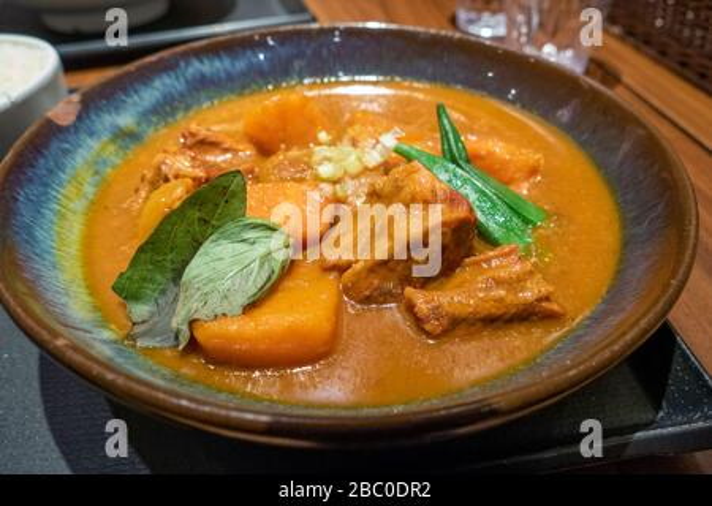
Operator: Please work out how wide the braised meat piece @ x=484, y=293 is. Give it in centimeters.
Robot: 2.3 centimeters
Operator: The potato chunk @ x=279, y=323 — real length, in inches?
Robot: 1.9 inches
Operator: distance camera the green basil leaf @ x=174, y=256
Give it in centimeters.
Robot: 35.4 centimeters
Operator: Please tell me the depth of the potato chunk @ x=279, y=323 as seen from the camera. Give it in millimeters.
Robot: 339 millimeters
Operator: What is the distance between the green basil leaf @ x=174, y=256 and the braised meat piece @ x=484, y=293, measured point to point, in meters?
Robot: 0.110 meters
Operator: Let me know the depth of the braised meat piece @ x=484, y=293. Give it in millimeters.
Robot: 355 millimeters
